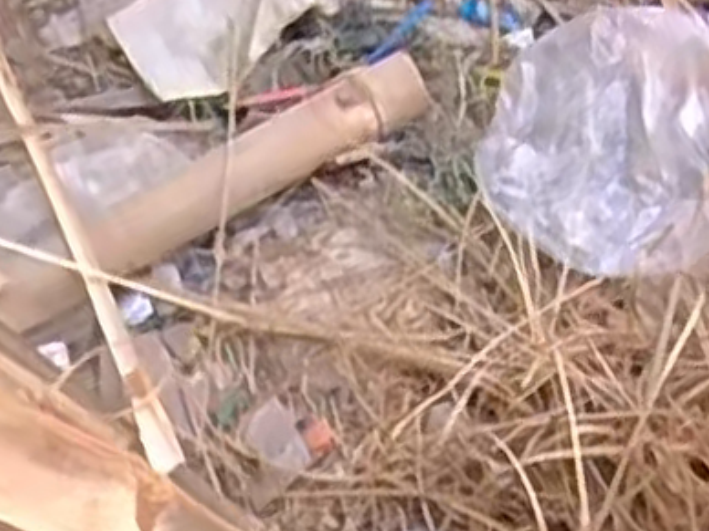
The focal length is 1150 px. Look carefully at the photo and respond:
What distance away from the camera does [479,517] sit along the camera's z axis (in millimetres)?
704

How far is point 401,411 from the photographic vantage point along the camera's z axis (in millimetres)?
765

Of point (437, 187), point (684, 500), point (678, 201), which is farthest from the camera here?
point (437, 187)

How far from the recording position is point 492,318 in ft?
2.508

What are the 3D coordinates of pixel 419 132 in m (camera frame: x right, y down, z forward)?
(0.051, -0.099, 0.885)

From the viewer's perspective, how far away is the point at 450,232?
0.810 meters

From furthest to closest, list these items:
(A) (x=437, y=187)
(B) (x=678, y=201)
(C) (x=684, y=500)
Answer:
(A) (x=437, y=187)
(B) (x=678, y=201)
(C) (x=684, y=500)

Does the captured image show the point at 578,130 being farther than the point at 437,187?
No

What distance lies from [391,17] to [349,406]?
0.319m

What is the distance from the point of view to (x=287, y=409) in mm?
790

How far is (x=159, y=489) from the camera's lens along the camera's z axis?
0.354m

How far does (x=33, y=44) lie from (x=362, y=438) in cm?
46.1

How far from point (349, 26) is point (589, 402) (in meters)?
0.368

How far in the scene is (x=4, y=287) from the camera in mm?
829

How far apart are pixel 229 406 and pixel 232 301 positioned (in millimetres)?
78

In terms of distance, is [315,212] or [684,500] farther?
[315,212]

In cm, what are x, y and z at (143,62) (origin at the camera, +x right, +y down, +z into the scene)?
(-15.7, -15.4, 95.0)

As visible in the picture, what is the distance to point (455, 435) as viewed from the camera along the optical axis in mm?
722

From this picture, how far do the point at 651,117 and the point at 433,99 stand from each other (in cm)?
18.1

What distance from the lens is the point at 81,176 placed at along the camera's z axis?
0.902m

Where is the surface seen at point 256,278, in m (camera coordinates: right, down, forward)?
(-0.067, 0.011, 0.853)

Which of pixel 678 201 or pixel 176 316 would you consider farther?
pixel 176 316

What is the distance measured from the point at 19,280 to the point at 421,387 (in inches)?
11.20
